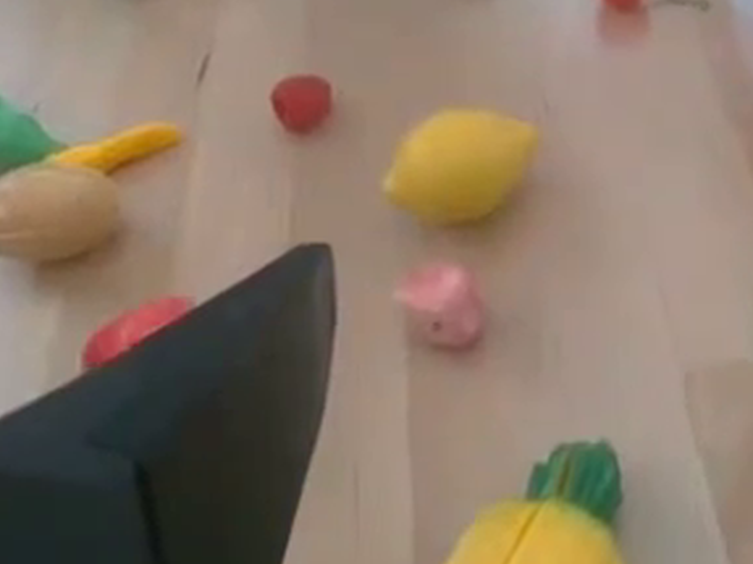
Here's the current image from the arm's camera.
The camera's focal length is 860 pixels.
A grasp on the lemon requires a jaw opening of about 46mm.
